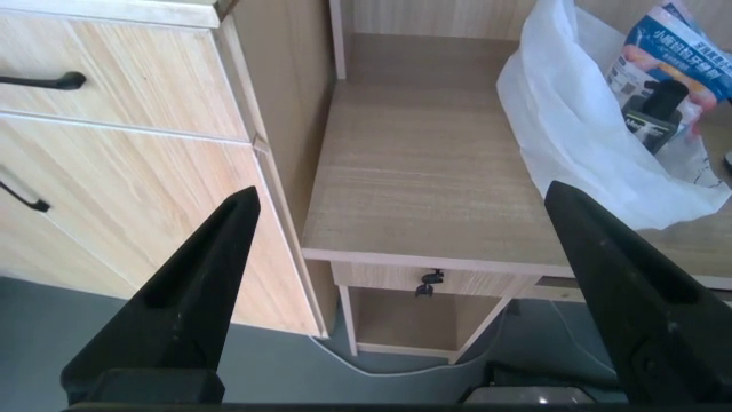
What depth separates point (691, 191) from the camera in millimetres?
429

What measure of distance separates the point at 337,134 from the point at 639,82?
16.28 inches

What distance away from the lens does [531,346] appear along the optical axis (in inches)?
42.59

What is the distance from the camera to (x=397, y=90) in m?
0.626

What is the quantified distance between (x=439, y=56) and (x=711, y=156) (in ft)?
1.448

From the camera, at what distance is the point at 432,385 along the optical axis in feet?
3.388

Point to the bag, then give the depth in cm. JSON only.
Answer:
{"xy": [595, 126], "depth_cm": 45.1}

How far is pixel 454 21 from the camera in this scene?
0.682 m

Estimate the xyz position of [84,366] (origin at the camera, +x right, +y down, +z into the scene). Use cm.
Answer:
(-5.1, 2.8, 7.0)

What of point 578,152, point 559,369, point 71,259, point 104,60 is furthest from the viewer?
point 559,369

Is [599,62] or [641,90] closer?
[641,90]

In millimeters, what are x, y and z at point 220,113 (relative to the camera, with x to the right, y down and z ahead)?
(-139, -101, 380)

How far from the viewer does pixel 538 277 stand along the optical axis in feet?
1.683

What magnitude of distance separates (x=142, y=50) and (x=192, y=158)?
0.142 m

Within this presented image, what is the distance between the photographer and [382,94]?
0.620 m

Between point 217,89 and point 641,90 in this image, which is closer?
point 217,89

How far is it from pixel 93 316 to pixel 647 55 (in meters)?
1.502

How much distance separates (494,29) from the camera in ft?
2.259
